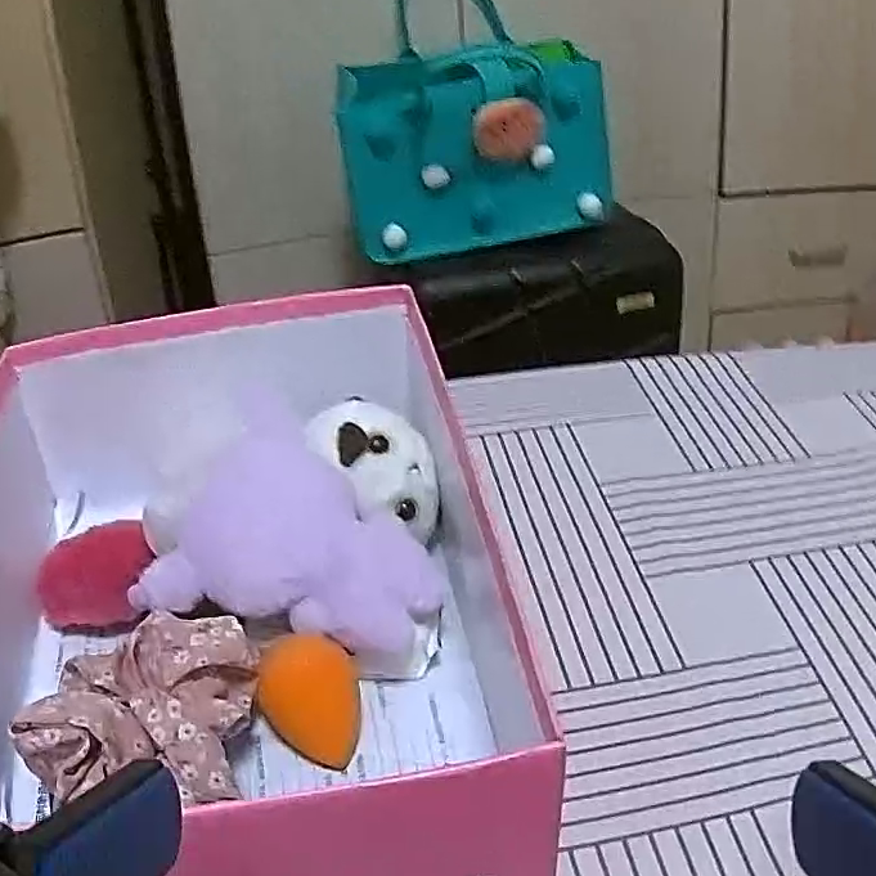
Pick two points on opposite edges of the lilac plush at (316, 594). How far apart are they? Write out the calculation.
Real size ≈ 9.9 cm
Edges: (193, 497), (391, 654)
Apparent size = √((391 − 193)² + (654 − 497)²) = 253 px
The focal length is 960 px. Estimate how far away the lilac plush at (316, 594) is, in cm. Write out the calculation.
Depth = focal length × real size / apparent size = 960 × 9.9 / 253 = 37.6 cm
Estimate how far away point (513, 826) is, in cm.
25.0
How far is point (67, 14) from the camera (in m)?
1.04
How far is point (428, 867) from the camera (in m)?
0.25
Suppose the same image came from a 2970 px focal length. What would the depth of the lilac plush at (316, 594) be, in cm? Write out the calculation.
Depth = focal length × real size / apparent size = 2970 × 9.9 / 253 = 116.2 cm
